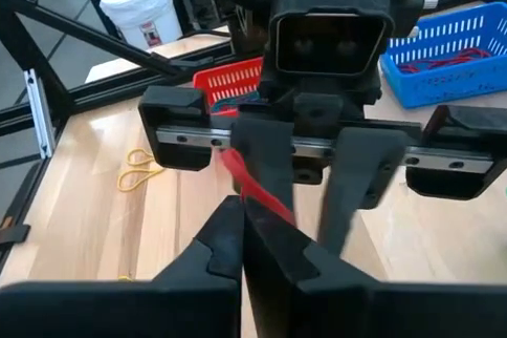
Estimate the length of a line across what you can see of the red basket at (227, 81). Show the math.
Actual span ≈ 5.1 cm
Edge pixels: (224, 65), (237, 96)
Span in pixels = √((237 - 224)² + (96 - 65)²) = 34 px
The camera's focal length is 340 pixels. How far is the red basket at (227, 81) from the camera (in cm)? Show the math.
Distance from the camera = focal length × actual span / span in pixels = 340 × 5.1 / 34 = 51.0 cm
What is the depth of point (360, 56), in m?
0.155
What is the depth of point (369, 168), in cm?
14.9
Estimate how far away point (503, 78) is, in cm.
36.5
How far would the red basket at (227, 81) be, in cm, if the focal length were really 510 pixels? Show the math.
Distance from the camera = focal length × actual span / span in pixels = 510 × 5.1 / 34 = 76.5 cm
